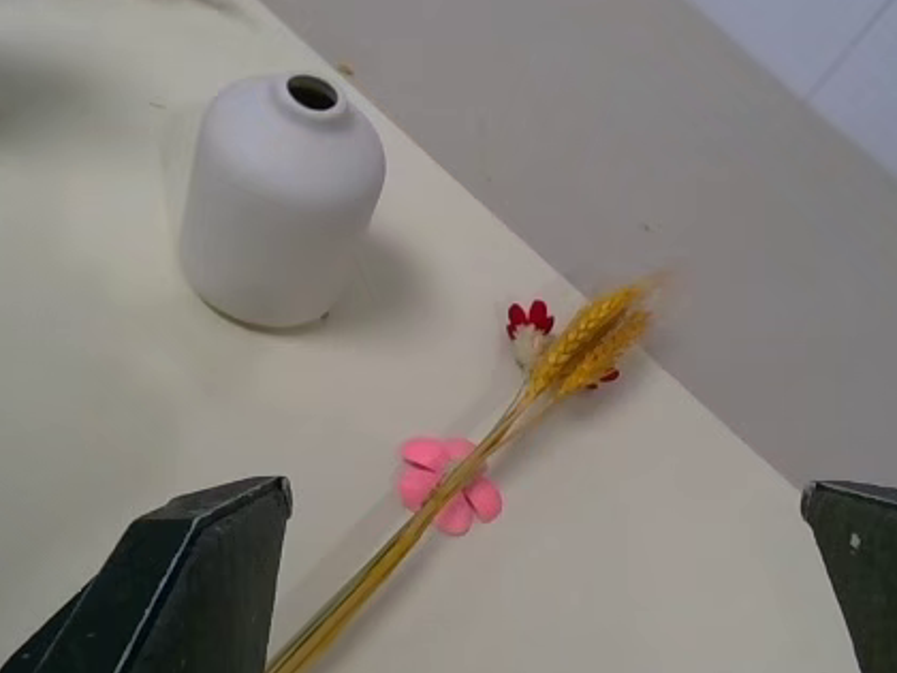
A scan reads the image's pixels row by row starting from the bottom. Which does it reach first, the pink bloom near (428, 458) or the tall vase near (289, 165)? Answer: the pink bloom
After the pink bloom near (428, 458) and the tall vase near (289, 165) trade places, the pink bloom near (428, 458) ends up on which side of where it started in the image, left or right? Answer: left
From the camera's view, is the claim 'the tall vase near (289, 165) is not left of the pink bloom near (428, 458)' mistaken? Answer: yes
